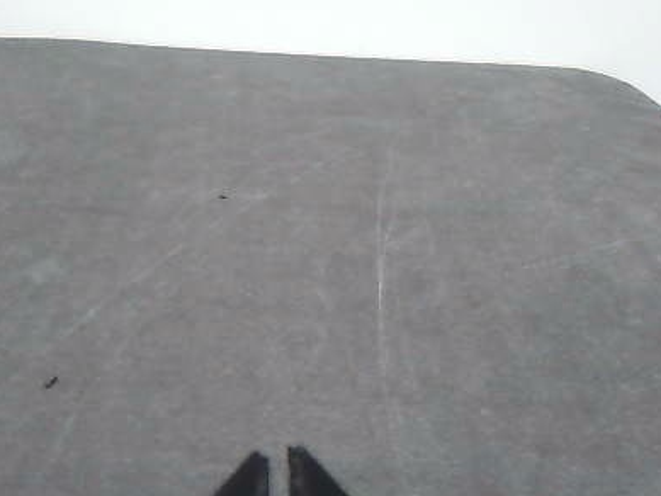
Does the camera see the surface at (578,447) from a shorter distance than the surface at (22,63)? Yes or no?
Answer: Yes.
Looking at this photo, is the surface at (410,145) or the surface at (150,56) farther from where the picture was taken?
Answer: The surface at (150,56).
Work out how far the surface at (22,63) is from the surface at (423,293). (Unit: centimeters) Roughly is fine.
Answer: 41 centimeters.
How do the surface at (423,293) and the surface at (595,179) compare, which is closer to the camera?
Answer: The surface at (423,293).
